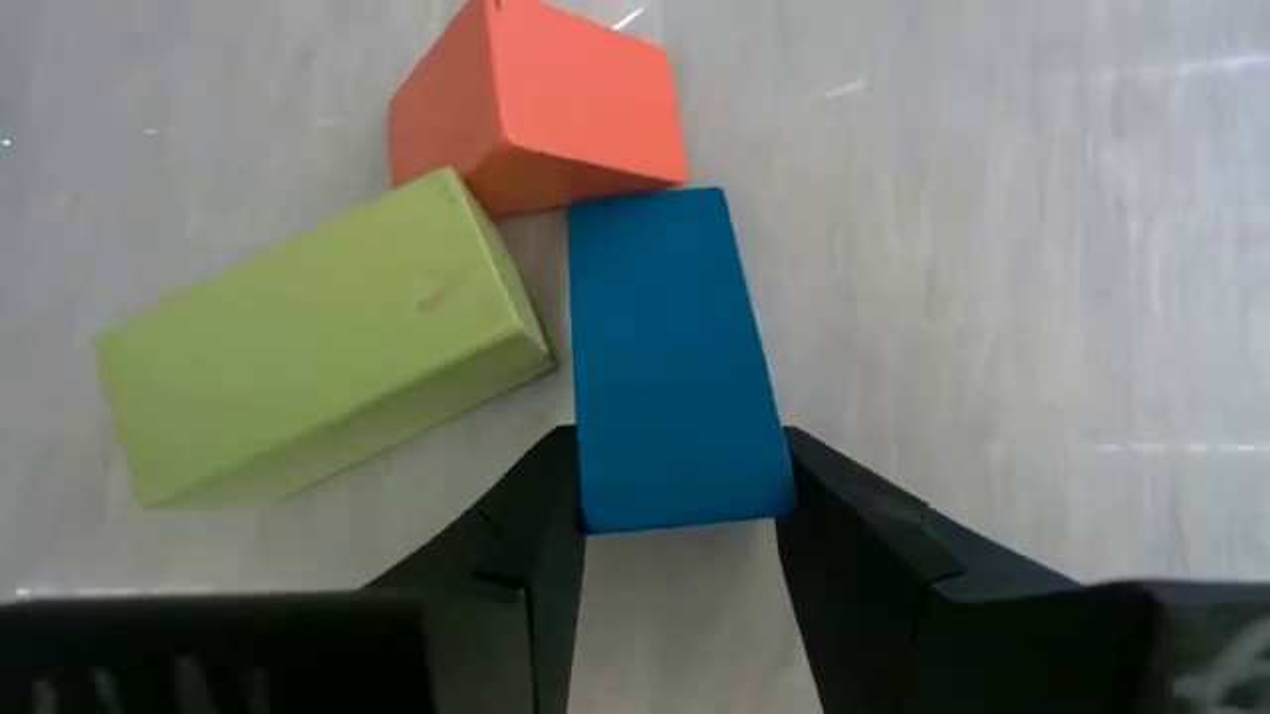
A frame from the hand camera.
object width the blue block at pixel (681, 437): 2.9 centimetres
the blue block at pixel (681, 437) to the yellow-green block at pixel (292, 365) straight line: 5.9 centimetres
